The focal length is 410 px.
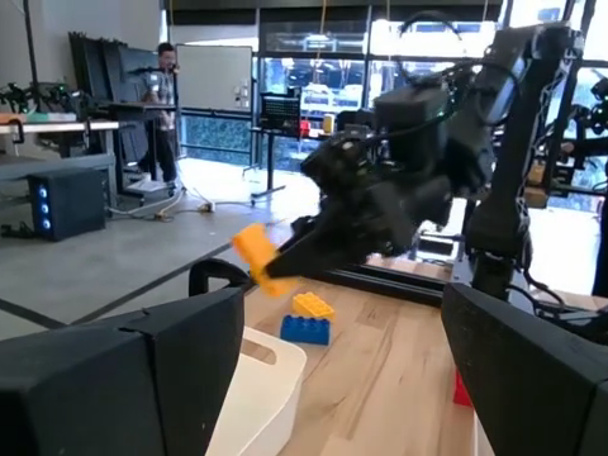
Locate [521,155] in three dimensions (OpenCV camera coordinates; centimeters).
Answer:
(28.7, -9.6, 53.9)

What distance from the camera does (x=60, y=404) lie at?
4.2cm

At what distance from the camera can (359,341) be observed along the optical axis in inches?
21.82

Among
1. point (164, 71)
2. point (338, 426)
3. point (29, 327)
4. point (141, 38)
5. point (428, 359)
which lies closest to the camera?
point (338, 426)

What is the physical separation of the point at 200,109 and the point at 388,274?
15.543 ft

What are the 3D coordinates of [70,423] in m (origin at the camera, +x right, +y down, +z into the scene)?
(-0.025, 0.021, 0.043)

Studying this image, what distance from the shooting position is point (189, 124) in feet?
16.798

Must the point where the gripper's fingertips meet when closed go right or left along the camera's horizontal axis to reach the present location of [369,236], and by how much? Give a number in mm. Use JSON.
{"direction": "right", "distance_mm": 42}

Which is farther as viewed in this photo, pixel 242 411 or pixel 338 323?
pixel 338 323

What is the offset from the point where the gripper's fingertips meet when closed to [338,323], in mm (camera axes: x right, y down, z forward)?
(40, 119, 486)

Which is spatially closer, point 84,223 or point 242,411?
point 242,411

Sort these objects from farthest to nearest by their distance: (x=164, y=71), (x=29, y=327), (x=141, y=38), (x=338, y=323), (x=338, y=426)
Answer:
1. (x=141, y=38)
2. (x=164, y=71)
3. (x=29, y=327)
4. (x=338, y=323)
5. (x=338, y=426)

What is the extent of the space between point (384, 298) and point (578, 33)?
0.450 meters

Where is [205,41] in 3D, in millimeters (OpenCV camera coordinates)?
(-1159, -2201, 4831)

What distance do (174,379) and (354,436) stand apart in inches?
14.84

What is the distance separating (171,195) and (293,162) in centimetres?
141.5

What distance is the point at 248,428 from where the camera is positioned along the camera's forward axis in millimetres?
391

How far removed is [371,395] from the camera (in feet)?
1.481

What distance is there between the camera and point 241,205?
4.271m

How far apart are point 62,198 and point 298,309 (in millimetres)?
3154

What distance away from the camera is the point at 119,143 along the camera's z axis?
4022mm

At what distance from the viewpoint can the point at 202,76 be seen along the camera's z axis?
4.894 meters

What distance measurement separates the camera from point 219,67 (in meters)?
4.796

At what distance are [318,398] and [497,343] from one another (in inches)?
15.60

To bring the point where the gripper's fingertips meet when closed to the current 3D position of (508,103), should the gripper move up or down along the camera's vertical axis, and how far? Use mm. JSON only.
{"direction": "up", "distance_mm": 164}

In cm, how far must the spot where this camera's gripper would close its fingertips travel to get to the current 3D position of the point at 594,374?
5.9

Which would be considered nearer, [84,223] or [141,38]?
[84,223]
